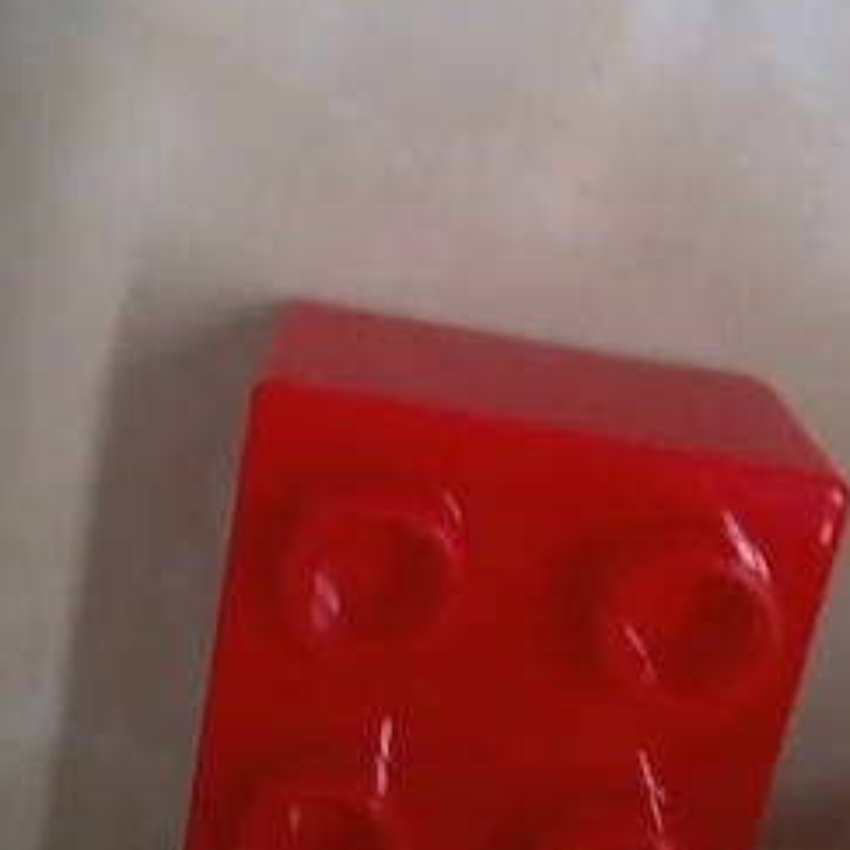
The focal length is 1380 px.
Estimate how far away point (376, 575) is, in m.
0.075
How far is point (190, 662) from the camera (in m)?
0.095
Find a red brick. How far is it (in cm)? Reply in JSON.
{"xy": [494, 722], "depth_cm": 7.8}
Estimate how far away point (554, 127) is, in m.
0.085
